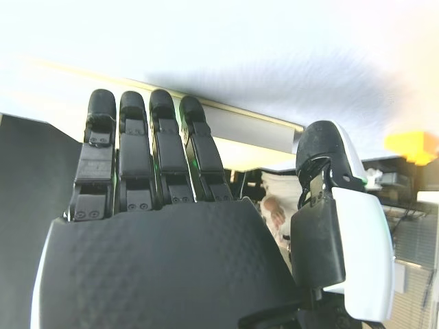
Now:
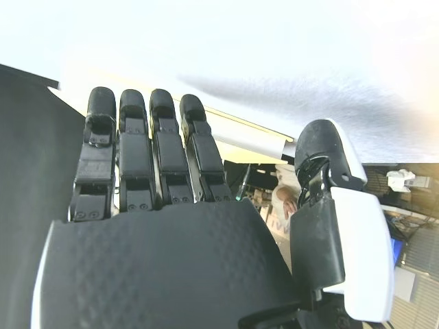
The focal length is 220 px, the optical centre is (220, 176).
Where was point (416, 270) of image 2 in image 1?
[405, 261]
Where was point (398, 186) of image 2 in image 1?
[370, 183]
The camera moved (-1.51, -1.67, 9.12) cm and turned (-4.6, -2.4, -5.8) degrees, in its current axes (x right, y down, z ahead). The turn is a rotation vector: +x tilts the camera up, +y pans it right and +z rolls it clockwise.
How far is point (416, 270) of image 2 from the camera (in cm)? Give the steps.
Same point in image 1: (405, 261)
Lens distortion: too large to triangulate
Depth ≈ 163.0 cm
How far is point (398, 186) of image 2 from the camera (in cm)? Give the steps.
Same point in image 1: (370, 183)
Lens distortion: too large to triangulate
Depth ≈ 98.3 cm
